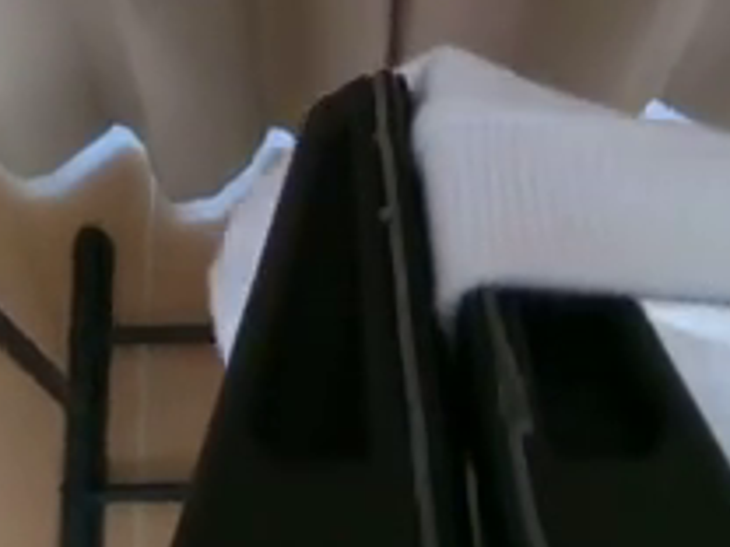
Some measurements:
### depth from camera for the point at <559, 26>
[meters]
1.011 meters.

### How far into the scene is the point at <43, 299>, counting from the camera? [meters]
1.228 meters.

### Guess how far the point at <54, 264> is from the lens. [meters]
1.243 meters.

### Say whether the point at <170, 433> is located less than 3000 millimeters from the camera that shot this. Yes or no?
Yes.

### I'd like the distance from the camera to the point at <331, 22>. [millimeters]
979 millimeters.

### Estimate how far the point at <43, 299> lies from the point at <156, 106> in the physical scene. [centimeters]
26.8 centimeters.

